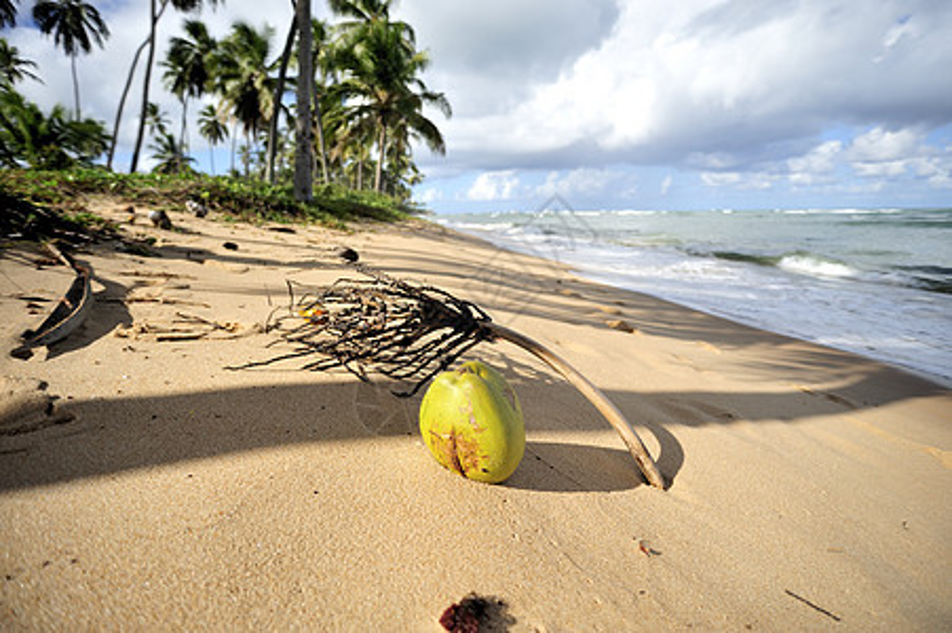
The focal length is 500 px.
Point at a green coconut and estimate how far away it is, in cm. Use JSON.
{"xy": [473, 423], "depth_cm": 91.5}
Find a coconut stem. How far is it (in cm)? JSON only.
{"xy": [589, 395], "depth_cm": 101.9}
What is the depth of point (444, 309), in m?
1.018
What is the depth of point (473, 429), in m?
0.917
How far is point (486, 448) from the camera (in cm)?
92.9
